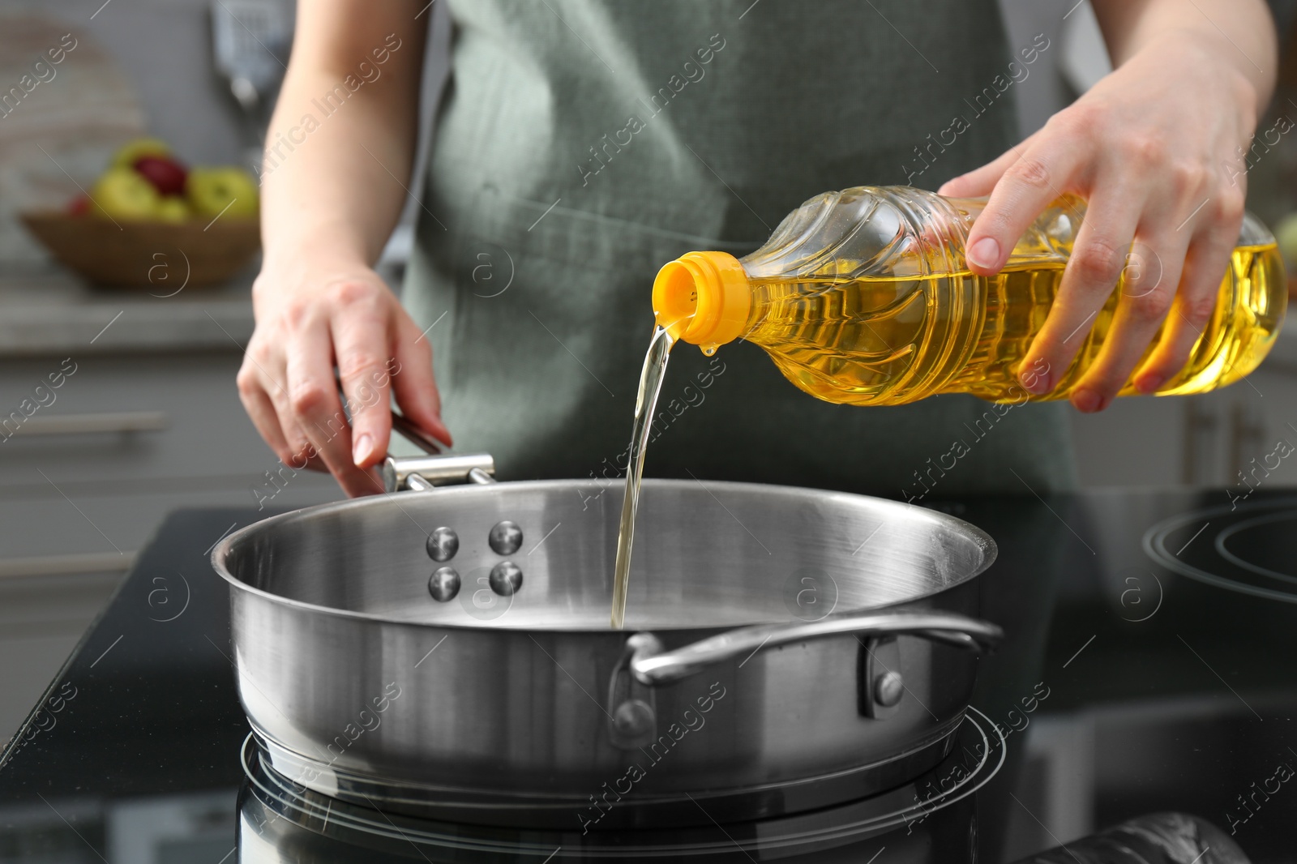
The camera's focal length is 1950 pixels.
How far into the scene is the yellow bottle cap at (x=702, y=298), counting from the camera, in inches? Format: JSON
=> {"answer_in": 29.2}
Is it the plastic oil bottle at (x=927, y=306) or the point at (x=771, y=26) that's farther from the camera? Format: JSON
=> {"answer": "point at (x=771, y=26)"}
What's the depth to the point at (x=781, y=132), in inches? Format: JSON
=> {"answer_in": 43.2}
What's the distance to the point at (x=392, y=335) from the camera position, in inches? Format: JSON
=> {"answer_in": 37.7}
